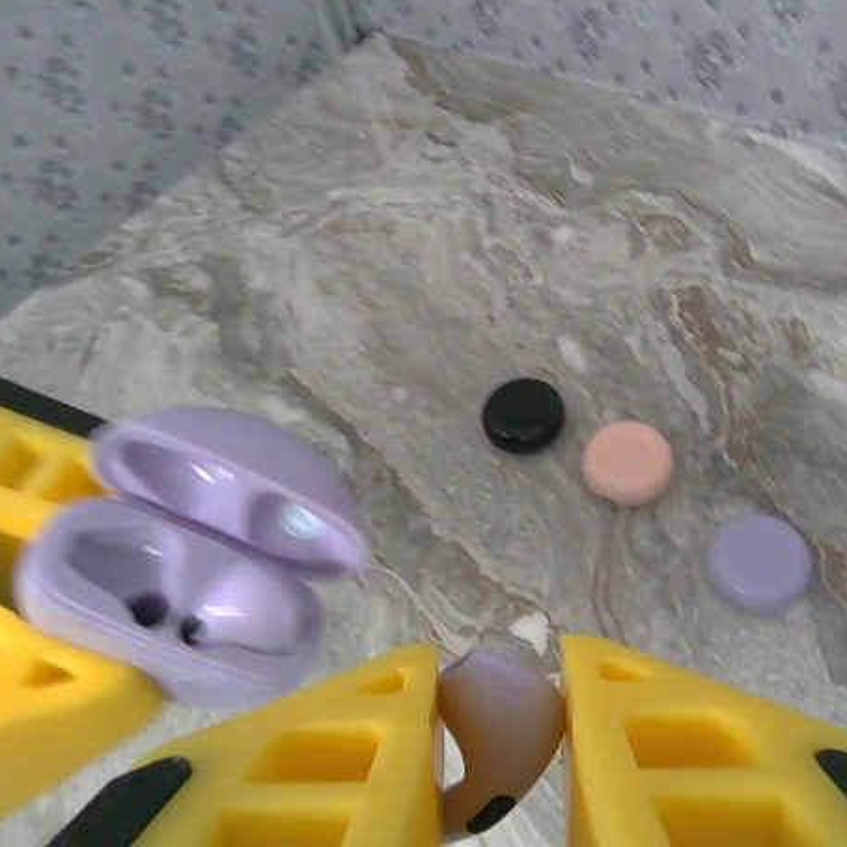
Question: If the round lilac case seen at x=174, y=577 must leave the photo by the nearest side, which way does it travel, right or left?
Answer: Left.

Question: To turn away from the round lilac case seen at x=174, y=577, should the wrist camera pan left or right?
Answer: Right.

